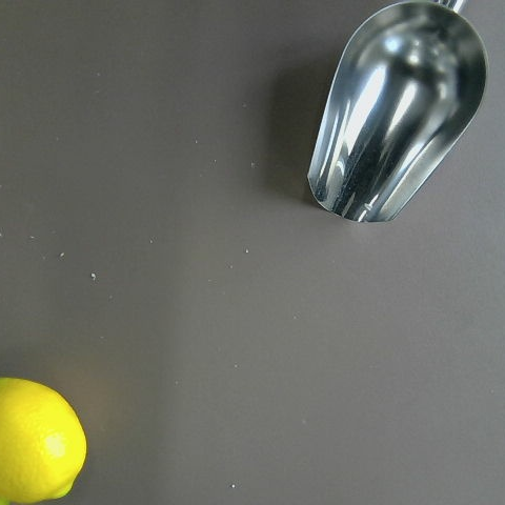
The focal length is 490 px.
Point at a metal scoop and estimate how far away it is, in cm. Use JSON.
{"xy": [409, 79], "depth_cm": 33.8}
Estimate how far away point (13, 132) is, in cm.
34.5
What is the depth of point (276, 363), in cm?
36.8
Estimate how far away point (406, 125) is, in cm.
34.2
